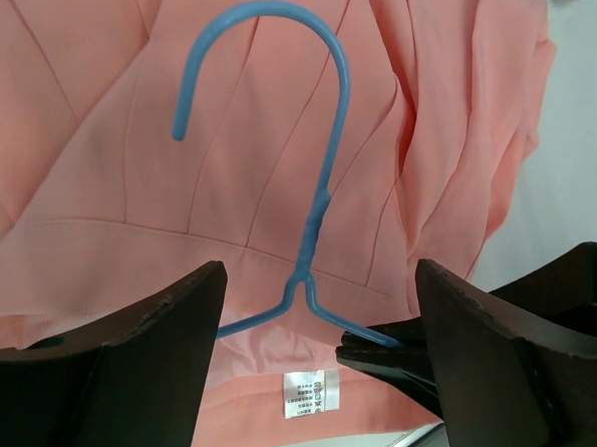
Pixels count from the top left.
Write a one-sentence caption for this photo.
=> A blue hanger lies on a crumpled pink garment in front of a black gripper.
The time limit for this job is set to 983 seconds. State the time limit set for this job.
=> The time limit for this job is 983 seconds.
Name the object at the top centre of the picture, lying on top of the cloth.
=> a blue clothes hanger
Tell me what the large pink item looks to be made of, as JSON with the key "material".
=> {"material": "fabric"}
